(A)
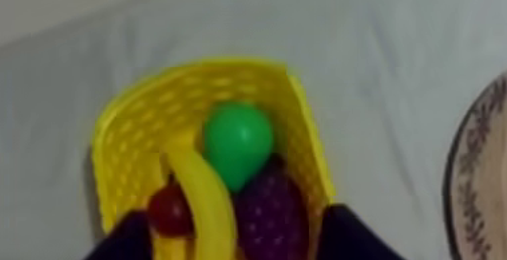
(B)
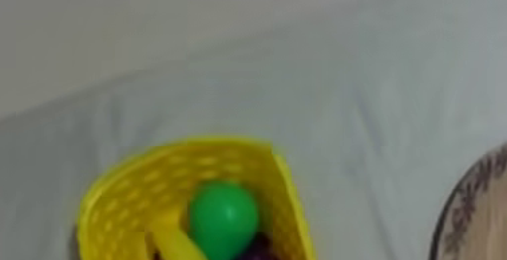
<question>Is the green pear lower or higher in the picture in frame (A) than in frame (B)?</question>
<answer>Higher.</answer>
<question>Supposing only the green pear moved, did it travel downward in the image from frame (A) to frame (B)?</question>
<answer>Yes.</answer>
